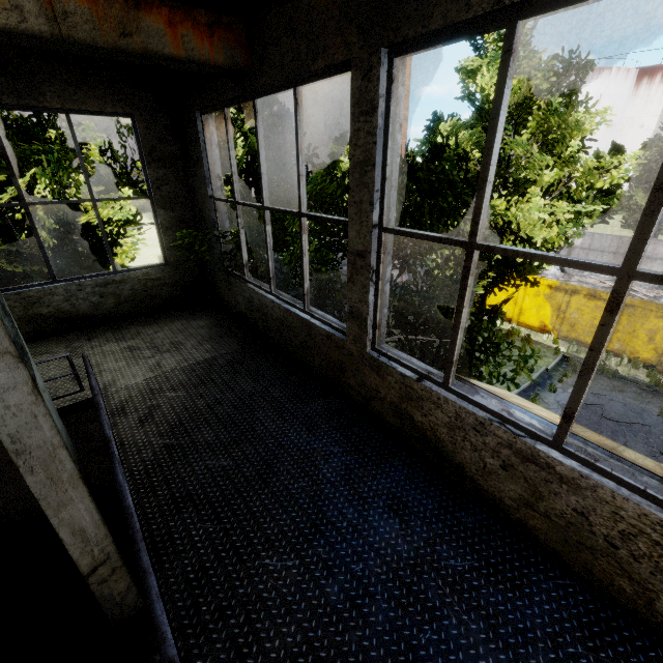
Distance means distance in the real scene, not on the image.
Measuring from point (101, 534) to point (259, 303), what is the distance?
401 centimetres

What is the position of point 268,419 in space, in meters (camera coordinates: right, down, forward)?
(-0.77, 1.07, 4.05)

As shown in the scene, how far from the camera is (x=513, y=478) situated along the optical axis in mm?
2664

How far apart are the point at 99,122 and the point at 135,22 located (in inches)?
2673

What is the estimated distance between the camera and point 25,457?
377 cm

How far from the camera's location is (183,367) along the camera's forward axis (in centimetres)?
510

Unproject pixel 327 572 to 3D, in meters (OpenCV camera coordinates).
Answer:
(-0.03, 1.84, 2.53)

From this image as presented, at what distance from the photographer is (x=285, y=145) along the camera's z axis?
6.62 metres

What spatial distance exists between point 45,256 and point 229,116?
12.9 ft

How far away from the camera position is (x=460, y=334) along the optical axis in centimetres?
278

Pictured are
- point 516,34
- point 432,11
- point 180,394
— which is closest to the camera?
point 516,34

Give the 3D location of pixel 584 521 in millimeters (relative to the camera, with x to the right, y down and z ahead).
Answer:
(1767, 1326, 2312)

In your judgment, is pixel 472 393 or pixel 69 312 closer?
pixel 472 393

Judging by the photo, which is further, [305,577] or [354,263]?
[354,263]

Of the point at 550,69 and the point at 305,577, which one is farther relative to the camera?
the point at 550,69

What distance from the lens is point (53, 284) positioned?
580 cm

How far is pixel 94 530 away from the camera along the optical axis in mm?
4613

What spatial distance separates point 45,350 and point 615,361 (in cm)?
1783

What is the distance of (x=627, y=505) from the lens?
2.07m

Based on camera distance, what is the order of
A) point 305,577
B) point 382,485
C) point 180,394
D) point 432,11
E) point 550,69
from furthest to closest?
point 550,69
point 180,394
point 382,485
point 305,577
point 432,11

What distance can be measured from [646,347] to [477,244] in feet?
50.0

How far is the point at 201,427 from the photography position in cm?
393

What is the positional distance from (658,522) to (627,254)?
63.1 inches
